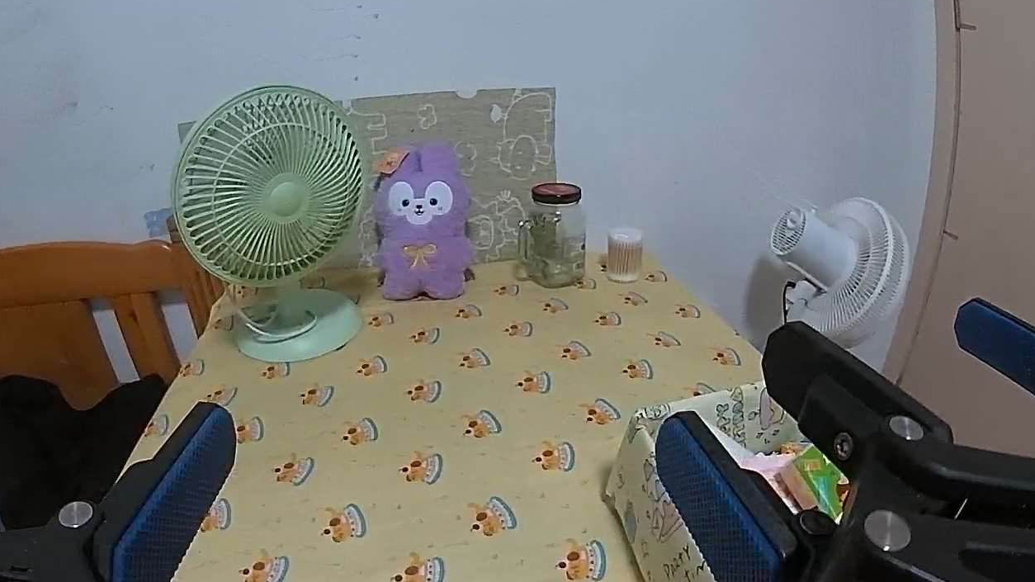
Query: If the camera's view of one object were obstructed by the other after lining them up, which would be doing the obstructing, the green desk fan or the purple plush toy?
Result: the green desk fan
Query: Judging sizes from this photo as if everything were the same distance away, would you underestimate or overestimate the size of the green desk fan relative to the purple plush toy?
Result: overestimate
